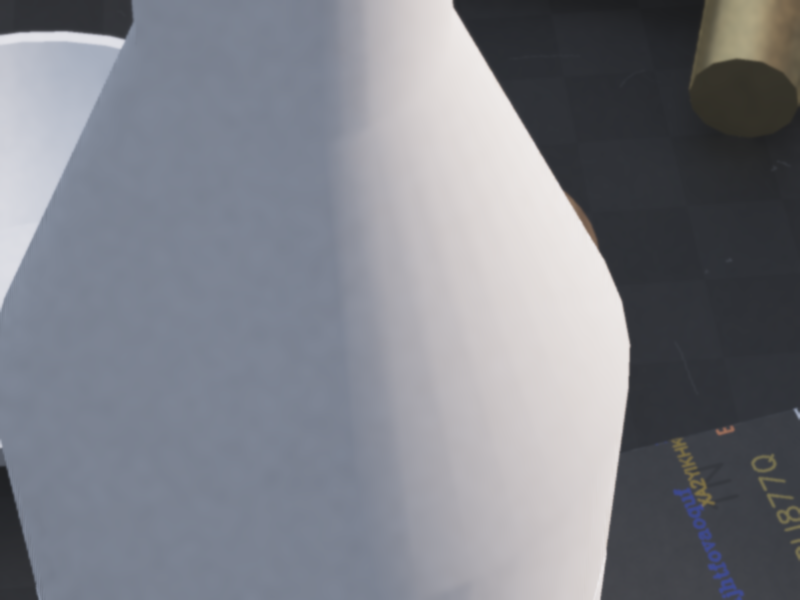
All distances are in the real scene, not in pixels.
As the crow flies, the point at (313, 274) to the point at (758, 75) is three hundred twenty-four millimetres.
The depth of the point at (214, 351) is two hundred sixteen millimetres.
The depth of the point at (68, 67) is five hundred one millimetres.
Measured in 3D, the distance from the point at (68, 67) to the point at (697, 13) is one hundred sixty-nine millimetres.
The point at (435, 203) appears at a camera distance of two hundred thirteen millimetres.
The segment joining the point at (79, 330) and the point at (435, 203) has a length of forty-two millimetres.
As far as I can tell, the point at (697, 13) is five hundred sixty-one millimetres from the camera.
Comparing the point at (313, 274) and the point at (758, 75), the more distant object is the point at (758, 75).
